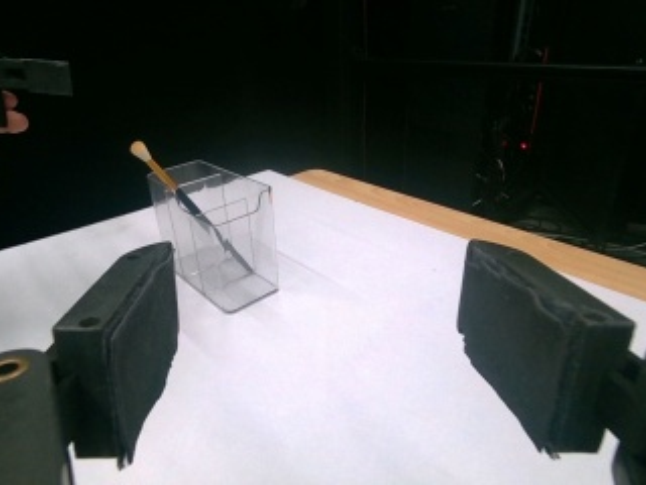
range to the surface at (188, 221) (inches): 14.5
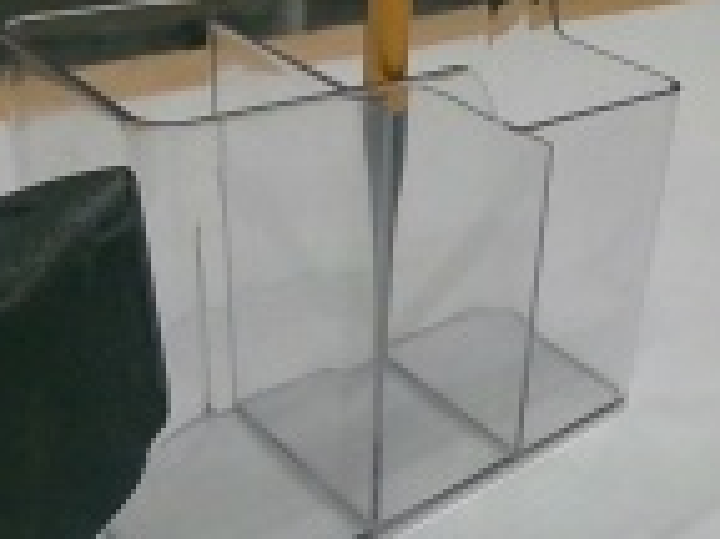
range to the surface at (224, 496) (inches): 8.1
